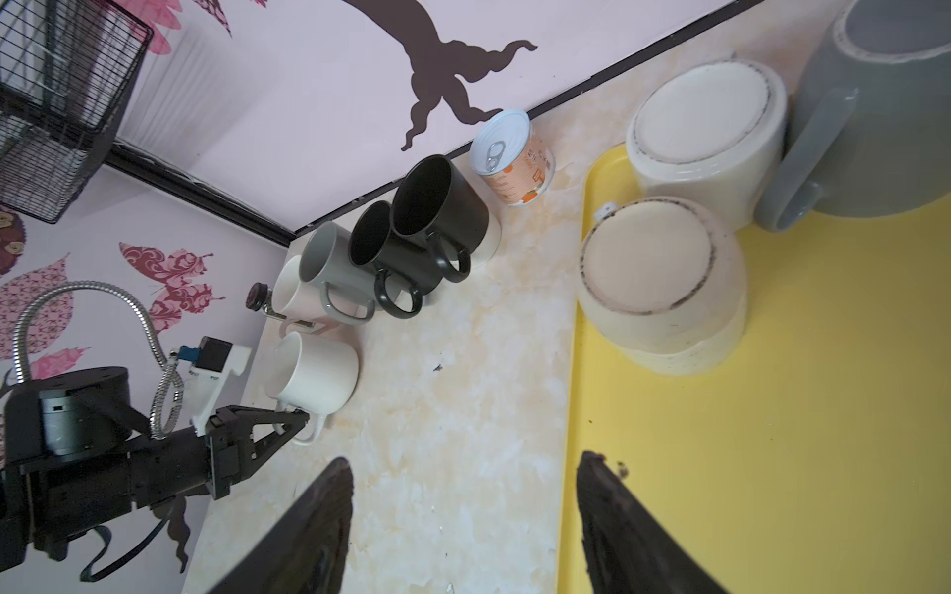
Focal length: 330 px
In the camera image, which way should you not move to go from the white cup located at <315, 366> toward the can located at <510, 155>, left or right?
left
Horizontally in the camera view, the space between the can located at <510, 155> and the white cup located at <315, 366> lies on which side of the can located at <510, 155>, left or right?
left
If the image were flipped top to bottom before planning, on which side, left or right, would the grey mug located at <328, 271> appear?
left
Picture a shutter sliding down over the image from the top. Which gets covered first: the white cup located at <315, 366> or the can located at <510, 155>?
the can
